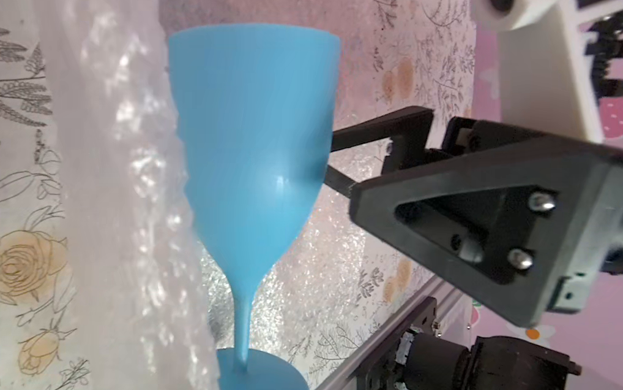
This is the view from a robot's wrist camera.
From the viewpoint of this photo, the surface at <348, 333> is 0.40 m away.
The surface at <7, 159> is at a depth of 0.14 m.
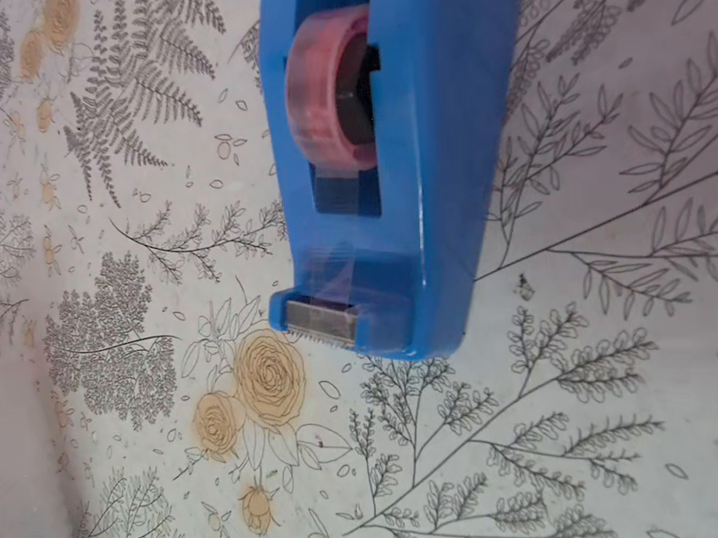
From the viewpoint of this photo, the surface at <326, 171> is 0.14 m away.
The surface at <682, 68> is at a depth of 0.14 m.
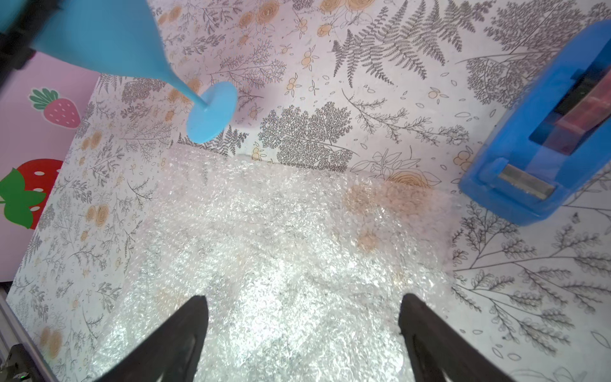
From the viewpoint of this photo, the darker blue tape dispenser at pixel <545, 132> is 0.14 m away.
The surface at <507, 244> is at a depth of 0.16 m.
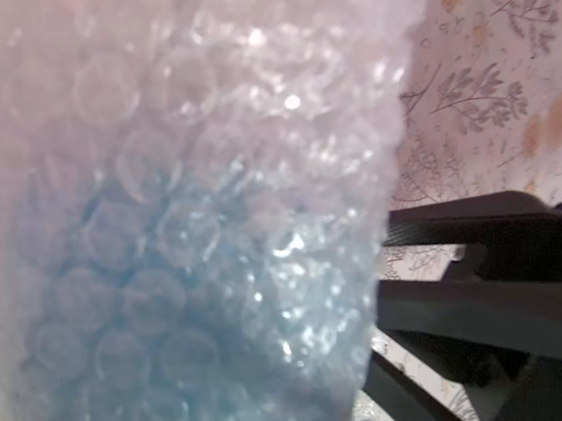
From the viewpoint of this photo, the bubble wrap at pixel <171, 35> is 0.06 m away.
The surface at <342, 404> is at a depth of 0.10 m.
